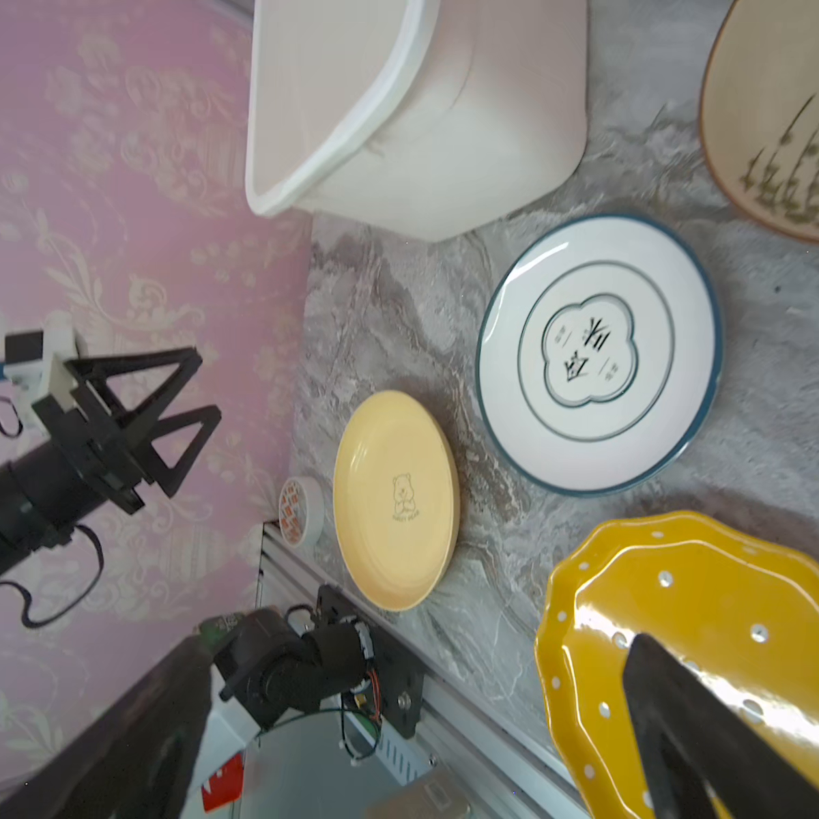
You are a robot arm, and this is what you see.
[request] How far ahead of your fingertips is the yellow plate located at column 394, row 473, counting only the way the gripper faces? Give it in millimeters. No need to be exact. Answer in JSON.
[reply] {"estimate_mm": 349}
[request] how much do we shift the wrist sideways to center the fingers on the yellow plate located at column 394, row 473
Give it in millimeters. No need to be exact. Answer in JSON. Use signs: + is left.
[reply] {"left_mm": 21}
